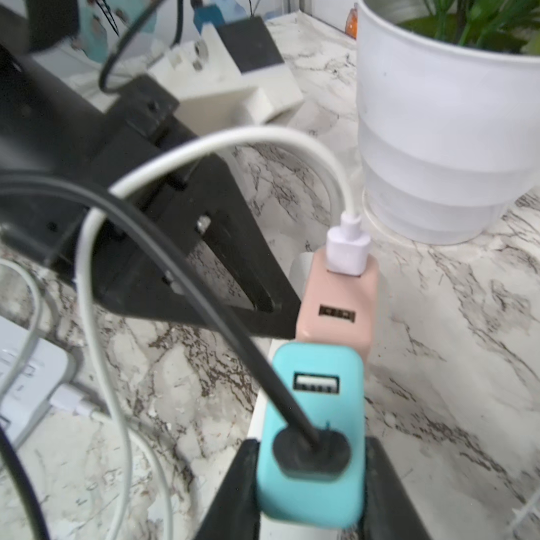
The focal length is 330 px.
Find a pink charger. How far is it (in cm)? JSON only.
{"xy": [358, 330], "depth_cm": 11.3}
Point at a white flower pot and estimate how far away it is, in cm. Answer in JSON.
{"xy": [455, 130], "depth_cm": 14.6}
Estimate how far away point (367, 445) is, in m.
0.089
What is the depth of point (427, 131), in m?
0.152
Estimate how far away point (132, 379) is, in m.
0.175
